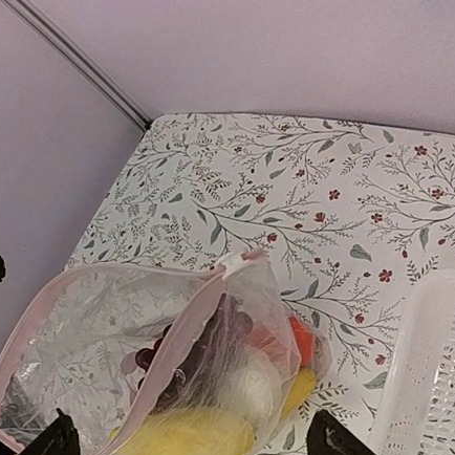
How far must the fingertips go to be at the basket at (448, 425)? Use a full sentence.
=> The basket at (448, 425) lies roughly 0.341 m from the fingertips.
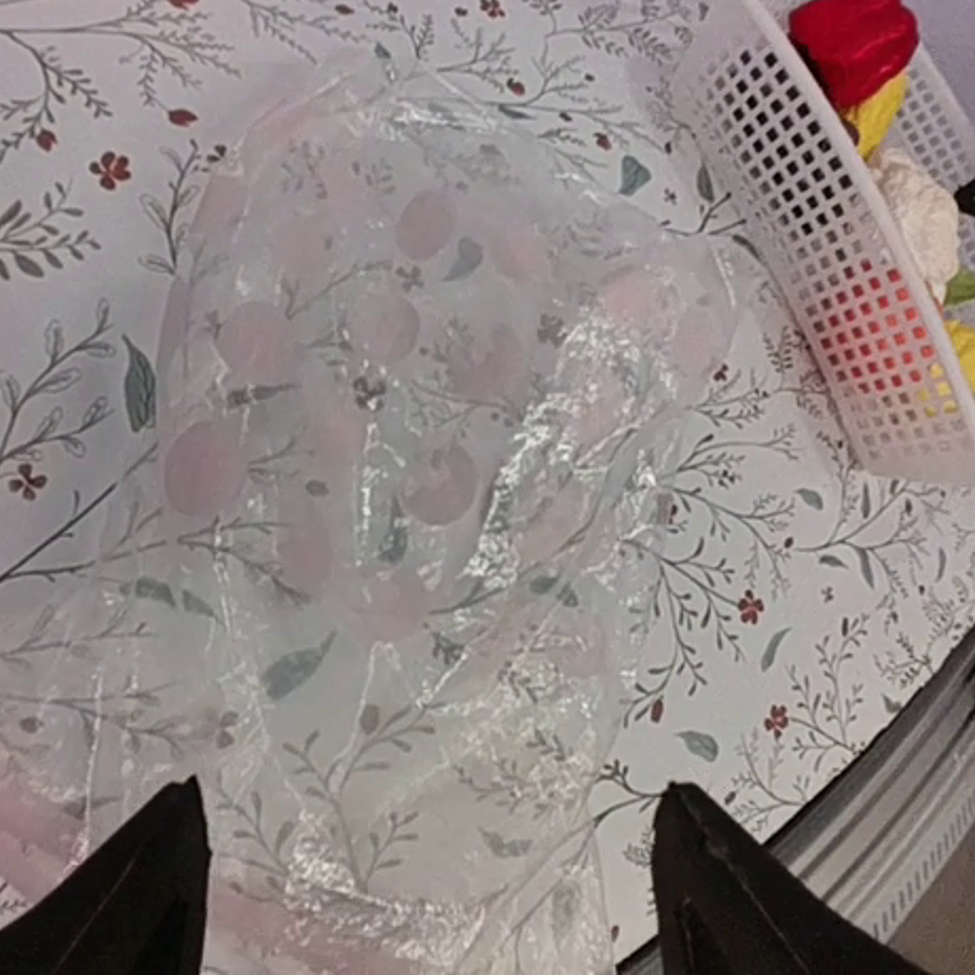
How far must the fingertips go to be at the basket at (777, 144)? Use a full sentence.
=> The basket at (777, 144) lies roughly 0.386 m from the fingertips.
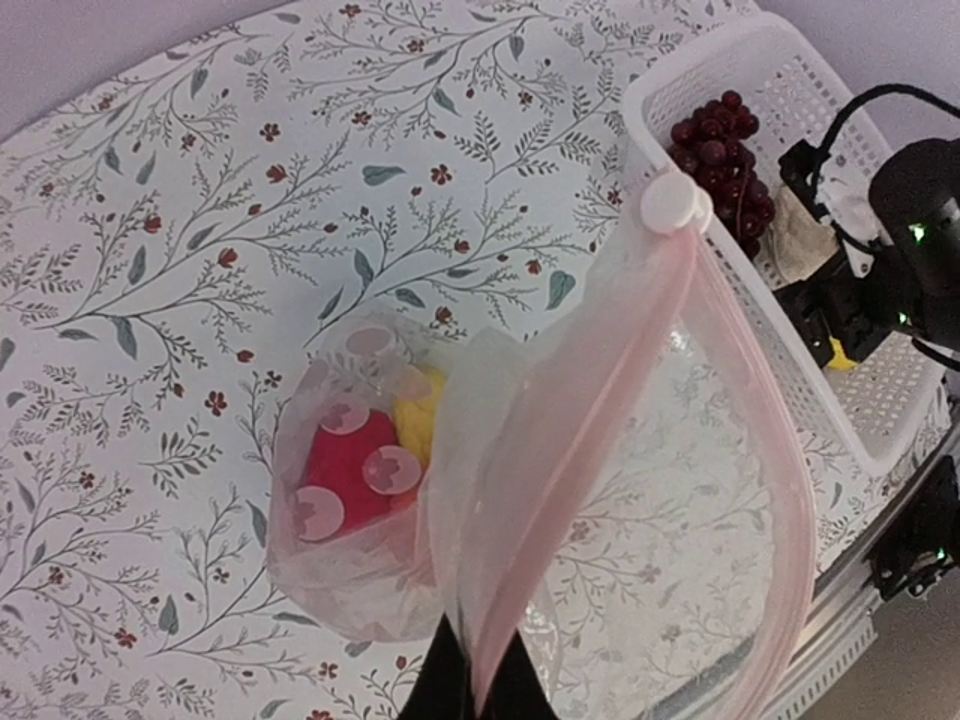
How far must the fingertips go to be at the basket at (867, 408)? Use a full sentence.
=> The basket at (867, 408) lies roughly 0.421 m from the fingertips.
